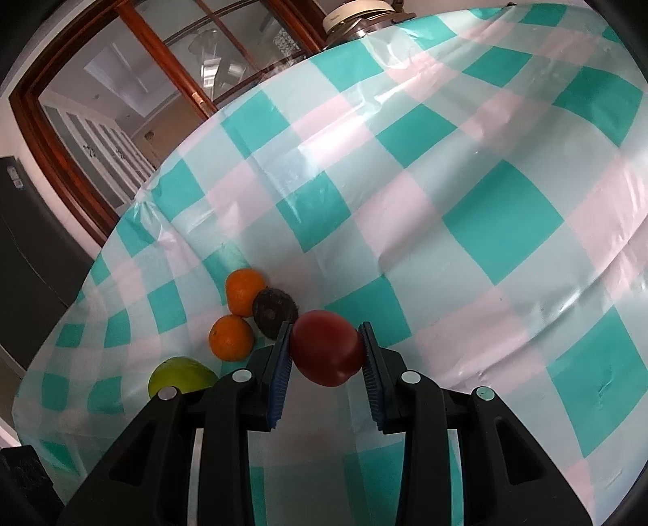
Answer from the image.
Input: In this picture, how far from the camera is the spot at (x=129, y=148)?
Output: approx. 205 cm
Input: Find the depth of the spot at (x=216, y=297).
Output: approx. 26 cm
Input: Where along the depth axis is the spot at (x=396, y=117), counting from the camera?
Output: approx. 19 cm
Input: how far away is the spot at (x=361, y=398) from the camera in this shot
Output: approx. 12 cm
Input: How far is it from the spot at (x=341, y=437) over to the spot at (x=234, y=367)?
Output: approx. 12 cm
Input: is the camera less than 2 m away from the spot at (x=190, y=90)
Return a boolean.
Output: true
